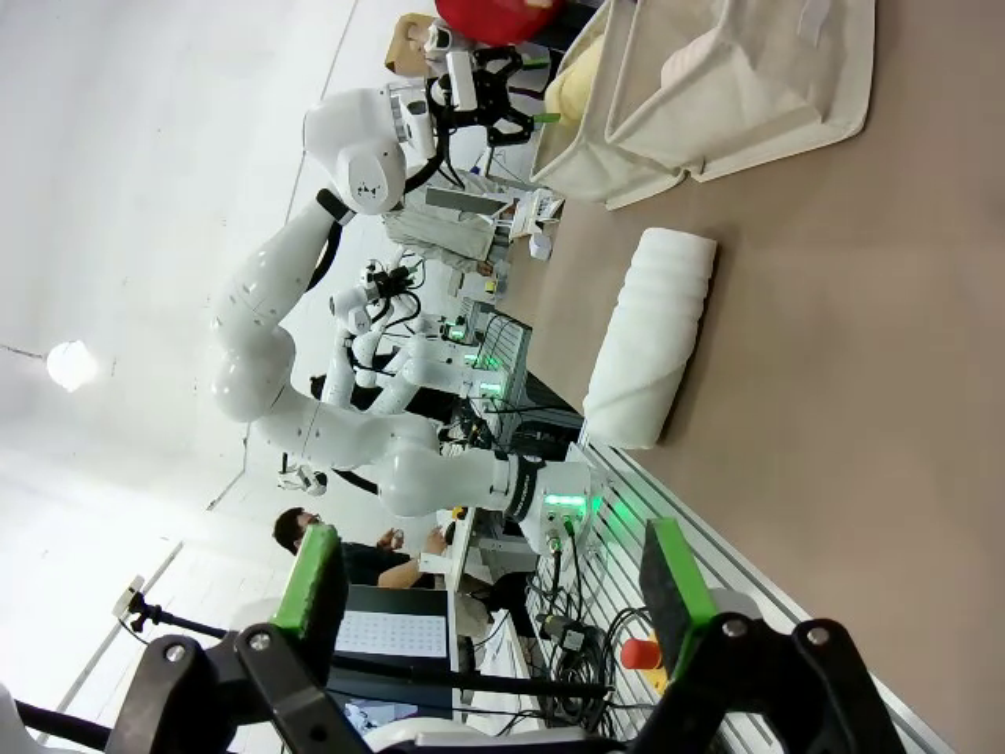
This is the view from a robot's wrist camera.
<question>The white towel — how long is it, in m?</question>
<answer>0.213 meters.</answer>
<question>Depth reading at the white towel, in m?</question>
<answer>0.509 meters.</answer>
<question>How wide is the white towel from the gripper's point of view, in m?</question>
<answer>0.085 meters.</answer>
